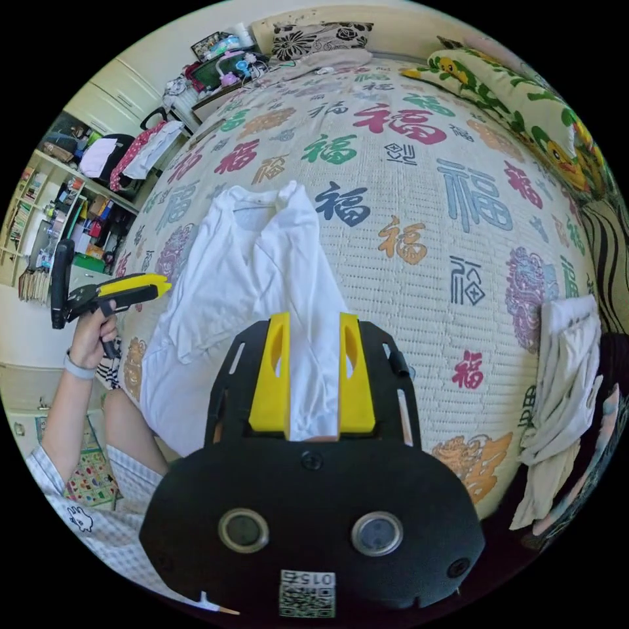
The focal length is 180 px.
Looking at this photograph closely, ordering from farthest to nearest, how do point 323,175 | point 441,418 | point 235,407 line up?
point 323,175, point 441,418, point 235,407

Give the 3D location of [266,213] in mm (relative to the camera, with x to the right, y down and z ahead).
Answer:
(-79, -167, 261)

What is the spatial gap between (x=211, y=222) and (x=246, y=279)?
6.09 inches

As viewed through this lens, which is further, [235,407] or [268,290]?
[268,290]

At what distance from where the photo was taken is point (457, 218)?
191 mm

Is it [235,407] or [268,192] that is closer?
[235,407]

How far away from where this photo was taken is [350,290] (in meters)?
0.217

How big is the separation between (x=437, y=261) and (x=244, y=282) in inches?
10.33

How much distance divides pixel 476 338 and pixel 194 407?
433mm

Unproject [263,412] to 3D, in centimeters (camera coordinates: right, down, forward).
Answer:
(-2.0, 3.5, 6.2)

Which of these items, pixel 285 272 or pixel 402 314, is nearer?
pixel 402 314

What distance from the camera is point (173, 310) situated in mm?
285

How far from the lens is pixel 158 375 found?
0.285 m

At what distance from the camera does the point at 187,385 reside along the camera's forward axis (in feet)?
0.857

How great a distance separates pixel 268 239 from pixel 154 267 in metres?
0.335

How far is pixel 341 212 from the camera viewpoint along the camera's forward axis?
0.755ft

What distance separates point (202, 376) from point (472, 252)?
0.433 metres

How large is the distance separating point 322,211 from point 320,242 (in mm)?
51

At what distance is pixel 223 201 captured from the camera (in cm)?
26.8

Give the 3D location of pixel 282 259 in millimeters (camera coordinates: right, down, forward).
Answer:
(-45, -79, 235)

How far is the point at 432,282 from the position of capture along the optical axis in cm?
19.4

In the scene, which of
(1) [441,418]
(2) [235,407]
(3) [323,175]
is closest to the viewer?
(2) [235,407]

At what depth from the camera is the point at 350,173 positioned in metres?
0.235
